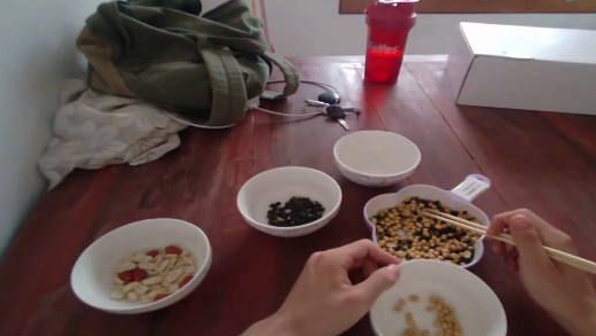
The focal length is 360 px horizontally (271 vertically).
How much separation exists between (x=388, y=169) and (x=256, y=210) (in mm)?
179

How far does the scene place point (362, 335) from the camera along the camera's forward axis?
341 mm

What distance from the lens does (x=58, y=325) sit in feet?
1.237

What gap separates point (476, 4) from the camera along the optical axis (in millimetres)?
1808

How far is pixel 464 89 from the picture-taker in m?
0.643

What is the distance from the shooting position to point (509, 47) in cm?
60.2

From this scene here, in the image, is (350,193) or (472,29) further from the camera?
(472,29)

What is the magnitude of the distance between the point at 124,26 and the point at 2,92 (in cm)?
20.2

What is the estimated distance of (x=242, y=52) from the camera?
0.626m

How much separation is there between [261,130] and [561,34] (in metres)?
0.625

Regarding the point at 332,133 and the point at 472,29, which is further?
the point at 472,29

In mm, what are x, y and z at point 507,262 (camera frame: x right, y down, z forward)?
(228, 136, 371)

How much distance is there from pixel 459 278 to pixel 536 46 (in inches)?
22.59

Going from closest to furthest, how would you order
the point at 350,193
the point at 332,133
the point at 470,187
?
the point at 470,187 → the point at 350,193 → the point at 332,133

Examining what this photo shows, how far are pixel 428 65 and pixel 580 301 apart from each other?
0.734 m

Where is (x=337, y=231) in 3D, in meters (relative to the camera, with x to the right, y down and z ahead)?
(0.052, 0.106, 0.459)

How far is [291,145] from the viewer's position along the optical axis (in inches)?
23.09

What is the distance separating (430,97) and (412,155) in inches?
11.97

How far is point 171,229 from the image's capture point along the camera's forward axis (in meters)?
0.406

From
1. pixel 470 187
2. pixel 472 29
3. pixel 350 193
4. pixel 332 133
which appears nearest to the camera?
pixel 470 187

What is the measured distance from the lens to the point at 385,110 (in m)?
0.674

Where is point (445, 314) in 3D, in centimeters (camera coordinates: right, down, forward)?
(14.7, 19.2, 34.5)
